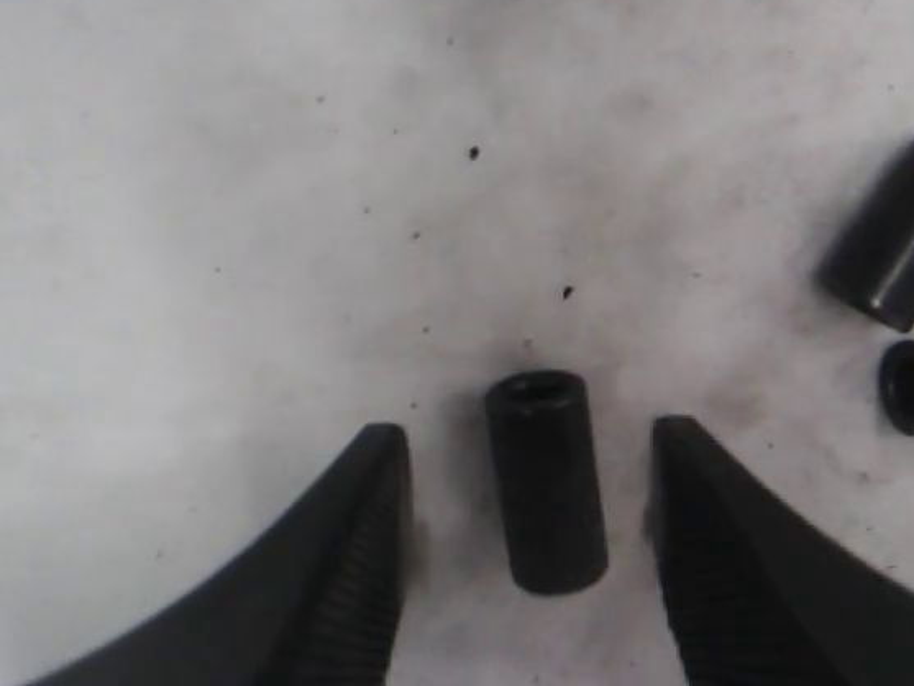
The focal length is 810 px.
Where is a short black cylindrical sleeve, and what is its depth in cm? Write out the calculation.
Pixel: (545, 480)
Edges: (531, 371), (563, 595)
Apparent size = √((563 - 531)² + (595 - 371)²) = 226 px
Real size ≈ 3.8 cm
Distance from the camera = focal length · real size / apparent size = 810 · 3.8 / 226 = 13.6 cm
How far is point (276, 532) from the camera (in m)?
0.087
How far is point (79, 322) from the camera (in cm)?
13.3
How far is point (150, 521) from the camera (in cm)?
14.0
